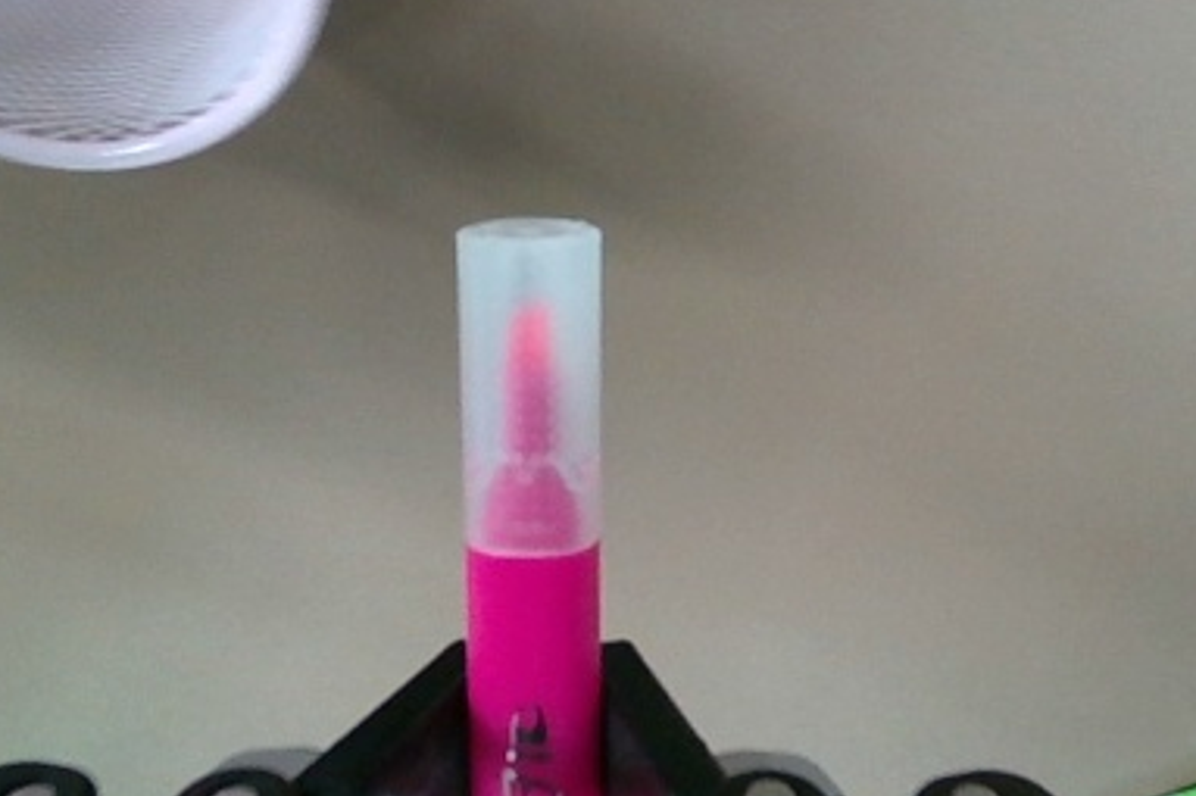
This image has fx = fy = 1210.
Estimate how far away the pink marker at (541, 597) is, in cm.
14.2
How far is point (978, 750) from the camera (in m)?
0.444
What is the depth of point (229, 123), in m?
0.200
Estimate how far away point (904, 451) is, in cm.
36.4
